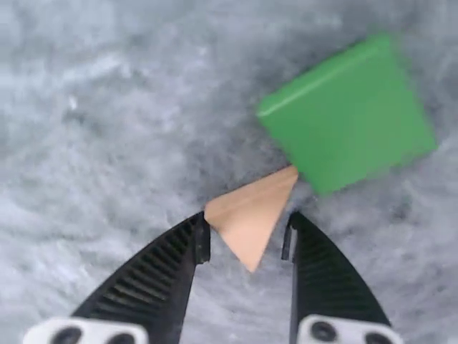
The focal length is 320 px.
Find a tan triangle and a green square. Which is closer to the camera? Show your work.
Tan triangle: pixel (250, 211), depth ≈ 10.6 cm
Green square: pixel (347, 115), depth ≈ 8.5 cm
Compare the depths: 8.5 < 10.6
Closer: green square
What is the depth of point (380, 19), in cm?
8.0
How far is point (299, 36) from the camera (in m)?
0.08
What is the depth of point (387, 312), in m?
0.15
